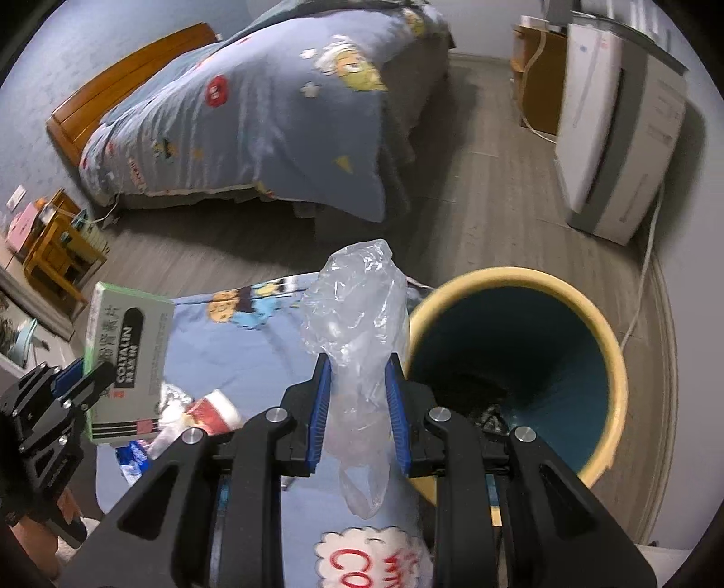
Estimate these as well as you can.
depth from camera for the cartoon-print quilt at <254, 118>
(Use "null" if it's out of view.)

41.8 centimeters

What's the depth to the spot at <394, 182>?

55.7 centimeters

